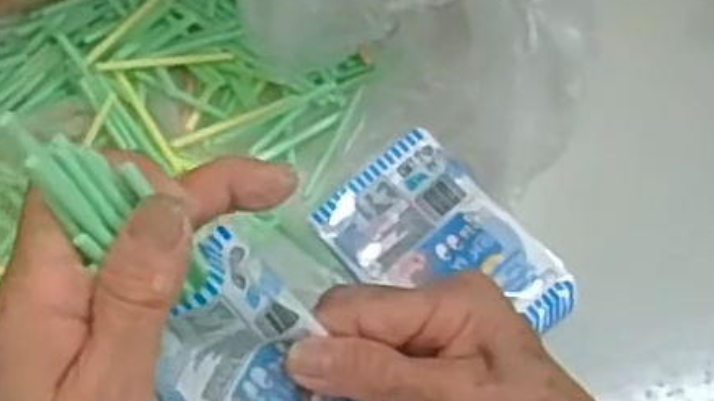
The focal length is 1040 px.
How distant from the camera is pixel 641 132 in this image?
0.616m

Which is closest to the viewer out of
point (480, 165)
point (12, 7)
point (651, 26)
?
point (480, 165)

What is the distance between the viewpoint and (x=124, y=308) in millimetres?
287

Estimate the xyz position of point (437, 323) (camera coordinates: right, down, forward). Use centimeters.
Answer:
(2.8, 4.2, 35.2)

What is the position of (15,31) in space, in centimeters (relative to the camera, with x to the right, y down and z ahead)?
(-16.6, -8.2, 53.2)

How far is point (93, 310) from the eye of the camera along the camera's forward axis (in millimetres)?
291

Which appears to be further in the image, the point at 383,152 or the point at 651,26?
the point at 651,26

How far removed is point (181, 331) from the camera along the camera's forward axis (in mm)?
326

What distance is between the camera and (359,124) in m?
0.494

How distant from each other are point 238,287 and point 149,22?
0.755 feet

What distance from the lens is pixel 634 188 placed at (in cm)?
61.3

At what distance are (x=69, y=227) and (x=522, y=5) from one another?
233mm

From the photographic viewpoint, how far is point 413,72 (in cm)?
48.0

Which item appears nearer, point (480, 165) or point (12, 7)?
point (480, 165)

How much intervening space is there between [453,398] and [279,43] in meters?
0.196

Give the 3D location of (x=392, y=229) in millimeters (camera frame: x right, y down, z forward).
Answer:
(16, 13, 474)

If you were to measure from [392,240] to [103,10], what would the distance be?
189mm

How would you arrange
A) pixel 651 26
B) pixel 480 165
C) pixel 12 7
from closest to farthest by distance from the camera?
pixel 480 165 → pixel 12 7 → pixel 651 26

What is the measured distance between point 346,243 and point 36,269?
0.658 feet

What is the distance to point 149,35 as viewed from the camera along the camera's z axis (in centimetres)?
50.9

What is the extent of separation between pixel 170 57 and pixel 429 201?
0.467ft

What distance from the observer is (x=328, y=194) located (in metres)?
0.489
